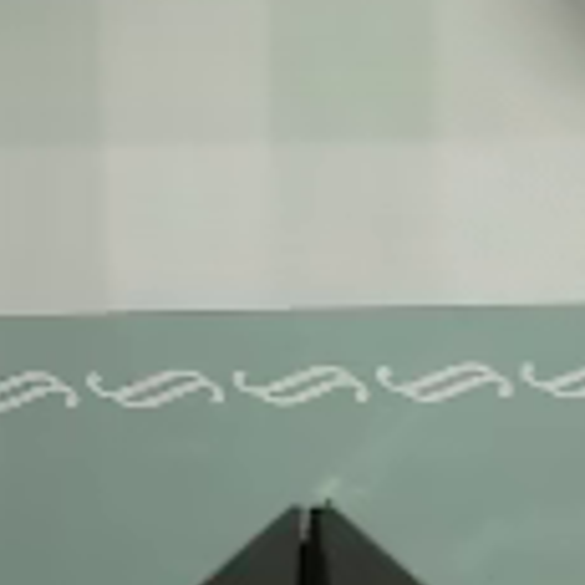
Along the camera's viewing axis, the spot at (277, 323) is 300 mm out.
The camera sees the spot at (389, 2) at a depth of 297 mm.
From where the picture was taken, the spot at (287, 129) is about 298 mm away.
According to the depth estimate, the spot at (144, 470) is 301 mm from the camera.
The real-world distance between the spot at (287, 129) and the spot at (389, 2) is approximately 41 mm.
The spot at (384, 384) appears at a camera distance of 301 mm.
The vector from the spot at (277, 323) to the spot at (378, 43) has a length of 76 mm.
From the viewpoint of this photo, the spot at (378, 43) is 297 mm away.
